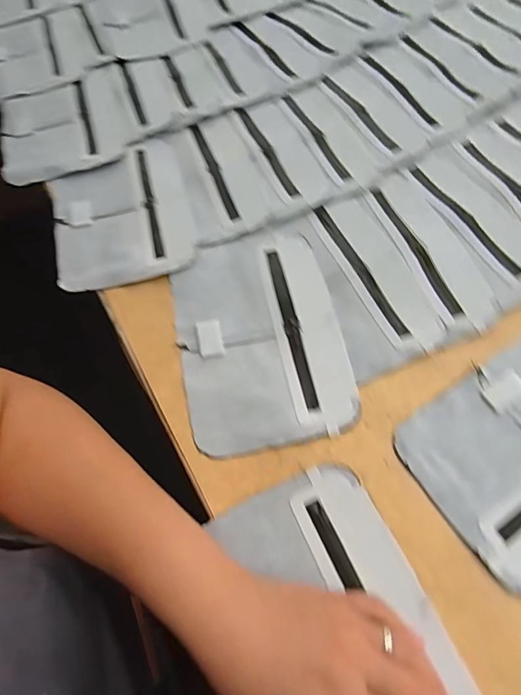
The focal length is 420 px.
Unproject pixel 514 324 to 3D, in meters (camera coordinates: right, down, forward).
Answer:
(0.207, -0.019, 0.343)

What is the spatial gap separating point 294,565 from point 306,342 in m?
0.161

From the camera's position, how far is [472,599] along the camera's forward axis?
0.262 m

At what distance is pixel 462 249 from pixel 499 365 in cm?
11.1

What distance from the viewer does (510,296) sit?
353mm

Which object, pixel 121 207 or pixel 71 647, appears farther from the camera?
pixel 121 207

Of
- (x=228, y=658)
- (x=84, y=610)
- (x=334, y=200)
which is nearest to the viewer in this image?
(x=228, y=658)

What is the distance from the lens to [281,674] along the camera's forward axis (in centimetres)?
20.7

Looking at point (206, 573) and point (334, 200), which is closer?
point (206, 573)

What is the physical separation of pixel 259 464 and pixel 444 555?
135mm

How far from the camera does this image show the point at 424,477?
294 mm

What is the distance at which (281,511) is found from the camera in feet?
0.935

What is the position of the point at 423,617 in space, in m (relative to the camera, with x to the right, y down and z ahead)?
(0.101, 0.168, 0.260)

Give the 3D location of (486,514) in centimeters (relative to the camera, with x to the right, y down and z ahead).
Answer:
(15.1, 11.1, 28.0)

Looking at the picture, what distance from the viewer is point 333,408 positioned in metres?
0.319

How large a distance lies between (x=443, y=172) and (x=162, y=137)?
0.299 metres

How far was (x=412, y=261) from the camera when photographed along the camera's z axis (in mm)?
371

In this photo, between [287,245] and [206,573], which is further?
[287,245]

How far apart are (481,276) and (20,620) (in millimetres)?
399

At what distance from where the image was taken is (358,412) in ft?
1.046

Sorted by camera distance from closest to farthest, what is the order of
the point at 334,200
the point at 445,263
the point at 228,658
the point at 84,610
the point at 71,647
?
the point at 228,658, the point at 71,647, the point at 84,610, the point at 445,263, the point at 334,200

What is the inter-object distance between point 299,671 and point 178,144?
0.463 meters

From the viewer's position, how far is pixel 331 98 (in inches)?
18.82
